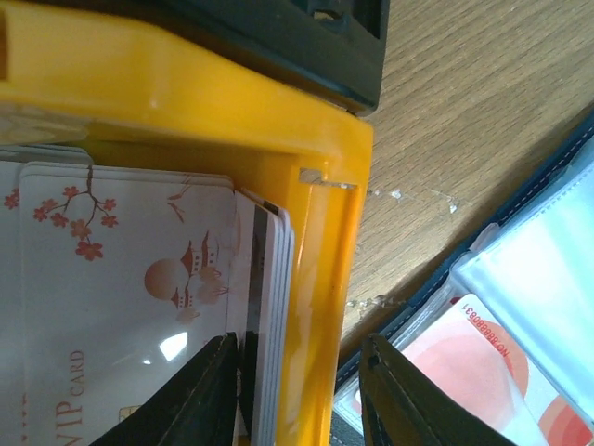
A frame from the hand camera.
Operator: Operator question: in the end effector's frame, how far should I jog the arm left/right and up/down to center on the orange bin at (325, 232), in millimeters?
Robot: 6 millimeters right, then 34 millimeters up
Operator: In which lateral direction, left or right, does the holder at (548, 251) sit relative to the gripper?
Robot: right
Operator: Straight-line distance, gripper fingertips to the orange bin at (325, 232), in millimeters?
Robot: 35 millimeters
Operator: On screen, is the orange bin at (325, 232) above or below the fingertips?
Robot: above
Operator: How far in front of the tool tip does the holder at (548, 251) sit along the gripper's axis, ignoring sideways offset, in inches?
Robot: 1.4 inches
